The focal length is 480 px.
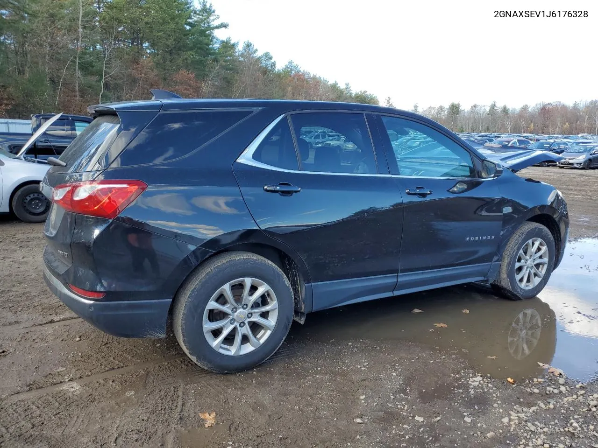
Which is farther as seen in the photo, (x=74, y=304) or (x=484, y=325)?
(x=484, y=325)

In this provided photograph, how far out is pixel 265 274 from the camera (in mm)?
3242

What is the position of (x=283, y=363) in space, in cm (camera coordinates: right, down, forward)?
(-11, 100, 347)

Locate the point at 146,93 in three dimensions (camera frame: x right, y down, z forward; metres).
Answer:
(-12.42, -10.67, 39.25)

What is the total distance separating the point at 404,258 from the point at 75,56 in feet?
116

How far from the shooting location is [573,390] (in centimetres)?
318

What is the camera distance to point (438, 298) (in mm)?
4965

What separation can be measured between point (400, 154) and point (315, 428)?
2265mm

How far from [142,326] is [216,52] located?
4628cm

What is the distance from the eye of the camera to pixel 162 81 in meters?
40.1

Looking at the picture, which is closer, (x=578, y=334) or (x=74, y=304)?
(x=74, y=304)

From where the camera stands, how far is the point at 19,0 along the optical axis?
2862cm

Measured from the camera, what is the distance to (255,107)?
3.41 m

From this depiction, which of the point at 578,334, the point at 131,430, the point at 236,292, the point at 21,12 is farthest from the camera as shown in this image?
the point at 21,12

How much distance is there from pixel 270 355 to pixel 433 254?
165cm

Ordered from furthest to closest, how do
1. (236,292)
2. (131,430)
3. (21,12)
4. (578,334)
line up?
1. (21,12)
2. (578,334)
3. (236,292)
4. (131,430)

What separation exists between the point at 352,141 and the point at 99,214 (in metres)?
1.95

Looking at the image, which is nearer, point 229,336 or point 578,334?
point 229,336

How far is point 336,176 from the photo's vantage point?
357 centimetres

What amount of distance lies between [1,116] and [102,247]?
103 feet

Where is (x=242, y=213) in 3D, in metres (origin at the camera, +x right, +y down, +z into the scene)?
(-0.37, -0.07, 3.13)

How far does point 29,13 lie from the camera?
96.3 ft

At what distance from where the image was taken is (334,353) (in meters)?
3.65
